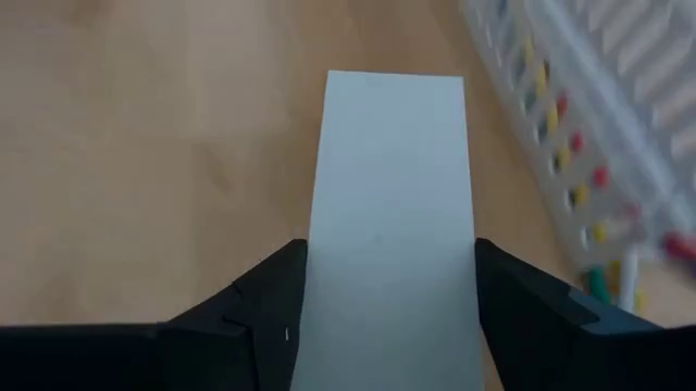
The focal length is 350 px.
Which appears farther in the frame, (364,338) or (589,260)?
(589,260)

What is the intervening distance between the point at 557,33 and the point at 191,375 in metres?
0.152

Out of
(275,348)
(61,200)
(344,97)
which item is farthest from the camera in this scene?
(61,200)

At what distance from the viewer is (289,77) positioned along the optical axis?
6.54 inches

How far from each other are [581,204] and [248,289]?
4.70 inches

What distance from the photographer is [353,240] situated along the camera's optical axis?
9.8 centimetres

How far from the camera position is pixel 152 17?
0.608ft

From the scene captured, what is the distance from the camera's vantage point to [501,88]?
162mm

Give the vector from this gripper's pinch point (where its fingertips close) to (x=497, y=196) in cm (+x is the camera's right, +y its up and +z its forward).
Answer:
(4.7, 1.9, 2.9)

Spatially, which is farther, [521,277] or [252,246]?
[252,246]

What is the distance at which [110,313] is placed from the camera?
12.0 cm

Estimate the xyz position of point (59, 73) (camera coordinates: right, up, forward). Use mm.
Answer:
(-139, 59, 168)

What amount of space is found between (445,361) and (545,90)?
0.363 feet

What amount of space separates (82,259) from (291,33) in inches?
5.36

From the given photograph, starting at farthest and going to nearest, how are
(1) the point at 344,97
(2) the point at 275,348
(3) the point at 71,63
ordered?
1. (3) the point at 71,63
2. (1) the point at 344,97
3. (2) the point at 275,348

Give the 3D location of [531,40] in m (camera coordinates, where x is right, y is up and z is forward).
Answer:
(0.073, 0.063, 0.142)

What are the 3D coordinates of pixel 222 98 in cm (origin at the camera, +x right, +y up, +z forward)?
(-5.8, 4.5, 16.1)

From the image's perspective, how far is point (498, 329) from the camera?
85mm

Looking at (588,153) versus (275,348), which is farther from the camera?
(588,153)

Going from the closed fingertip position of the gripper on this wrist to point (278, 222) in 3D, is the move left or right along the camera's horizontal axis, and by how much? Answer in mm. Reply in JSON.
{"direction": "left", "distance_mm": 37}

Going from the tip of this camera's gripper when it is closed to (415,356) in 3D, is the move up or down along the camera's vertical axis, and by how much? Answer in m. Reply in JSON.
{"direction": "down", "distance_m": 0.021}

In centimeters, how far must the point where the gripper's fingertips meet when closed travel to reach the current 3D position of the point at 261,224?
5.1

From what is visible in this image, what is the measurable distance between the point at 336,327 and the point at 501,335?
1.56 inches

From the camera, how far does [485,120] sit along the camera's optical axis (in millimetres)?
154

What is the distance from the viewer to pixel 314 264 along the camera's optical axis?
0.315 feet

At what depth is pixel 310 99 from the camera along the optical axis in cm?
16.0

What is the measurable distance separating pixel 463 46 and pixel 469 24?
17 millimetres
